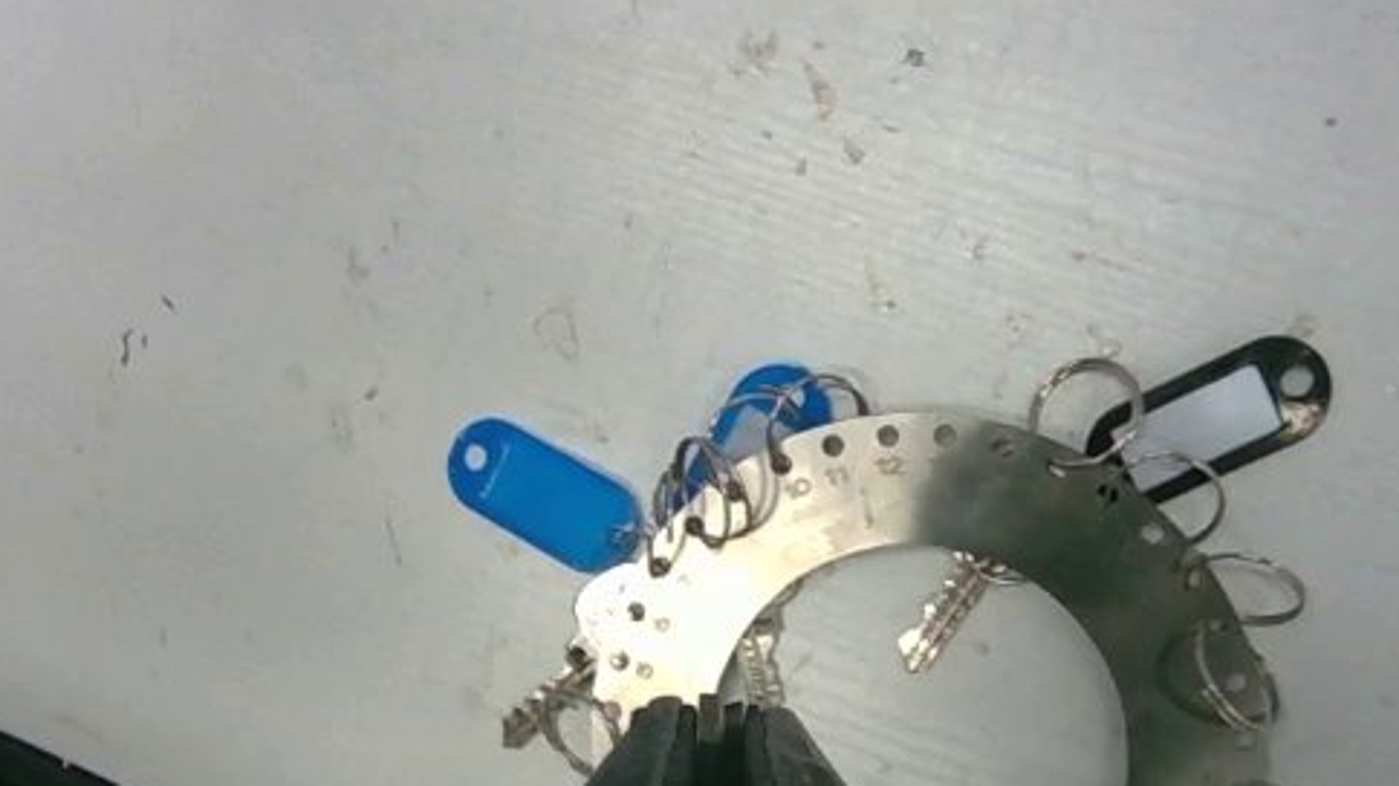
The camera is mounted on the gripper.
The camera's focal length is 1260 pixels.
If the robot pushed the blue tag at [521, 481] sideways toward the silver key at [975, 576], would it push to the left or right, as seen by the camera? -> right
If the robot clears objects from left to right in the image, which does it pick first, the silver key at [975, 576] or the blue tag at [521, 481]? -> the blue tag
